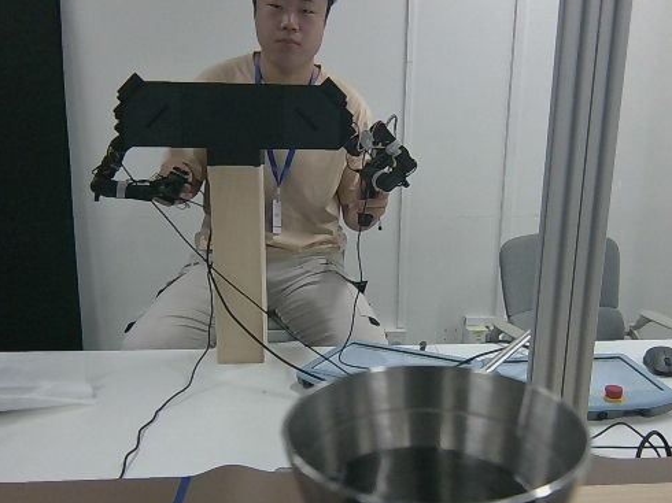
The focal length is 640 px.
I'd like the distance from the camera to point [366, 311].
1.58 m
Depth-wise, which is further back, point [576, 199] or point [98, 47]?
point [98, 47]
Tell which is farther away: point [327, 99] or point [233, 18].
point [233, 18]
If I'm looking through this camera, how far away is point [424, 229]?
2.61 m
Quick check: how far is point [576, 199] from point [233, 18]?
2.03 m
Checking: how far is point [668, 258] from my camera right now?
2.69 m
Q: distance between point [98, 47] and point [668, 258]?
2.44 m
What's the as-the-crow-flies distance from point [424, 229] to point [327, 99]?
1.47 m
